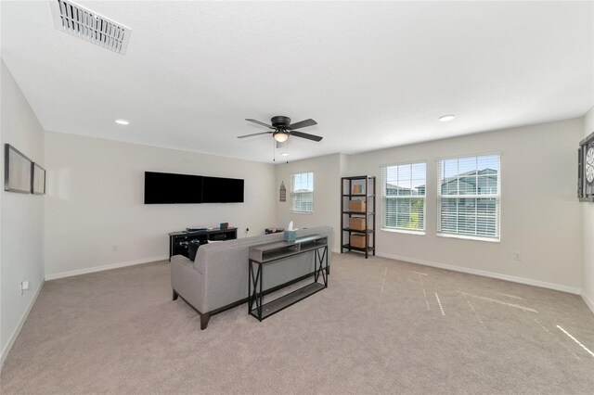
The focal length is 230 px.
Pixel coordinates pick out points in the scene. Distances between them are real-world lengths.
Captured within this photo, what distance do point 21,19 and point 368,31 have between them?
7.74 feet

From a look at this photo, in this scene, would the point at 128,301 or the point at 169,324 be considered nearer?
the point at 169,324

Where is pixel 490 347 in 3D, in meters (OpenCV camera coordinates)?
(1.83, 1.42, 2.15)

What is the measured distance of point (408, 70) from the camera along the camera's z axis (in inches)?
82.4

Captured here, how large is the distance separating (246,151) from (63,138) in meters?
3.32

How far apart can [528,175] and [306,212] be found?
4.65 metres

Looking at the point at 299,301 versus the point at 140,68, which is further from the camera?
the point at 299,301

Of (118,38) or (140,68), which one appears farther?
(140,68)

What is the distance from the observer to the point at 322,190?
6199mm

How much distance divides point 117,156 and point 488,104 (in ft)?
20.6

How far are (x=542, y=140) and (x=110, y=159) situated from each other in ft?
24.9

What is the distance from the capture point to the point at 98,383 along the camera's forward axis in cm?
171

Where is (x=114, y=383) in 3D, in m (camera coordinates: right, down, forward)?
(-1.37, 1.40, 1.71)

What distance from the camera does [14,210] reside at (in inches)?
90.1

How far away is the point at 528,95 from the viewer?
2605mm

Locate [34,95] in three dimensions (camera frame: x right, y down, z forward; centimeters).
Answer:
(-308, -119, 267)

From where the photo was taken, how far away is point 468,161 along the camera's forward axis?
4258 mm

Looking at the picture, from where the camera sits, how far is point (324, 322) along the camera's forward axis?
2.57 m

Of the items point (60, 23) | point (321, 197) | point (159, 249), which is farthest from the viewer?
point (321, 197)

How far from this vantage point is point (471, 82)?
2322mm

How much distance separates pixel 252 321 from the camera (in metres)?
2.58

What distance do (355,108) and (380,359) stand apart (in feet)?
9.14

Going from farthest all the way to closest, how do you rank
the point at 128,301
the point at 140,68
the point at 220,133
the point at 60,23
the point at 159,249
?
1. the point at 159,249
2. the point at 220,133
3. the point at 128,301
4. the point at 140,68
5. the point at 60,23
